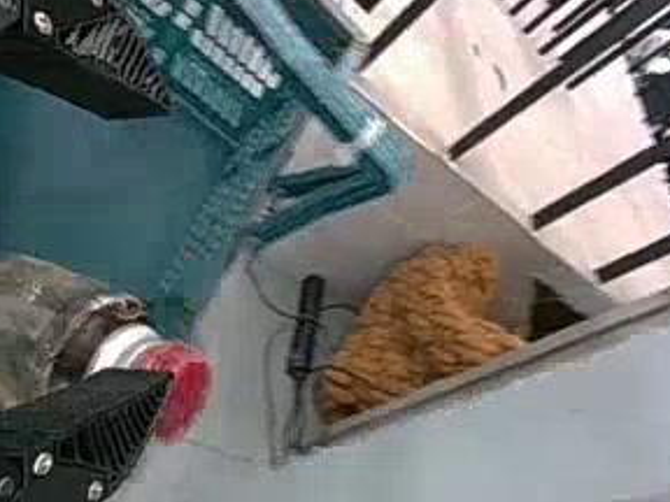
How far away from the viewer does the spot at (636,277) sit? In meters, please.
1.495 m
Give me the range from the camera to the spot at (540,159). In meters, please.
1.443 m
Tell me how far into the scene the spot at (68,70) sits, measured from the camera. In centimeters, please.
13.4 cm
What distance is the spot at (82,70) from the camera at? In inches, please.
5.3 in
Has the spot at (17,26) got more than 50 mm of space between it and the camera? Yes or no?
Yes
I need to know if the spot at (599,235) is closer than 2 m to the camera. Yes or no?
Yes
